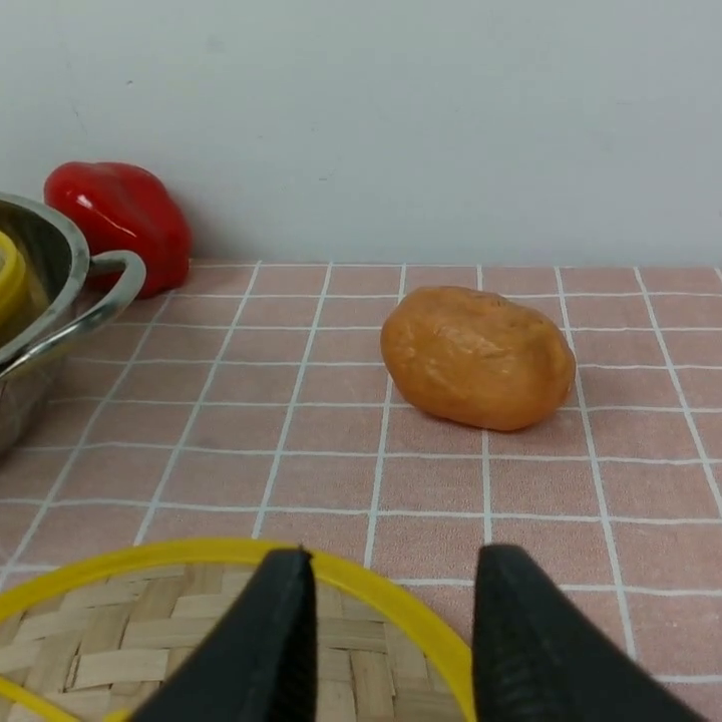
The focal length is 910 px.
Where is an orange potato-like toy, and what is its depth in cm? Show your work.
Pixel: (478, 359)
Edges: (380, 339), (574, 378)
Span in pixels = sqrt((574 - 380)**2 + (378 - 339)**2) = 198 px
Real span ~ 9.3 cm
Depth = focal length * real span / span in pixels = 910 * 9.3 / 198 = 42.7 cm
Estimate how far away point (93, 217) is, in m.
0.545
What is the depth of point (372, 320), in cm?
53.3
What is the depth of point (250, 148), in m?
0.576
